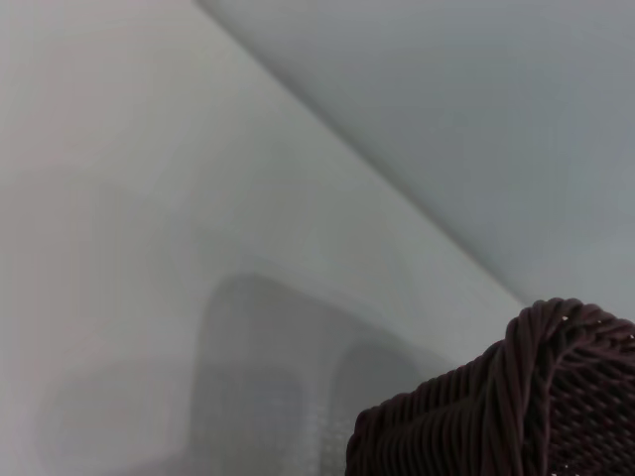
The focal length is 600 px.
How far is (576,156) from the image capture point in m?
0.40

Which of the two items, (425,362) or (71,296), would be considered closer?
(71,296)

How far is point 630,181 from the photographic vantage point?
1.345 feet

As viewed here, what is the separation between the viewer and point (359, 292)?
33.7 cm

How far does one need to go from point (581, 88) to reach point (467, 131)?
71 mm

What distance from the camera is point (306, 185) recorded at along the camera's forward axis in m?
0.34

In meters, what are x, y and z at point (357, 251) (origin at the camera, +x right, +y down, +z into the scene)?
(0.027, 0.006, 0.354)

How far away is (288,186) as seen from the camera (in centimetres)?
32.7

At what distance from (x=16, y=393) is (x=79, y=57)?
0.14 m

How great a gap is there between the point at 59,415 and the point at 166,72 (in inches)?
6.56

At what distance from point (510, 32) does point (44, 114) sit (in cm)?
24.8

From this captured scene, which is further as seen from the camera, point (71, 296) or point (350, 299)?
point (350, 299)

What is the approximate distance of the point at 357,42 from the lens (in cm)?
36.2

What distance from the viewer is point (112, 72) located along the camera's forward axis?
263mm

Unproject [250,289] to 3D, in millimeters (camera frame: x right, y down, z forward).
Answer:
(-27, 22, 272)

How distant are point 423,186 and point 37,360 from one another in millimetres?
319

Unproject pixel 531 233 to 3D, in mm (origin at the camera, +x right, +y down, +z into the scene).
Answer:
(169, -5, 466)

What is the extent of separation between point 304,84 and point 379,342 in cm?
17.5

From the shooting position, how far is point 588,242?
1.526ft

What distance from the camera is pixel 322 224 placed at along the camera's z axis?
337 millimetres

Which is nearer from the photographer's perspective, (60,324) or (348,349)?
(60,324)
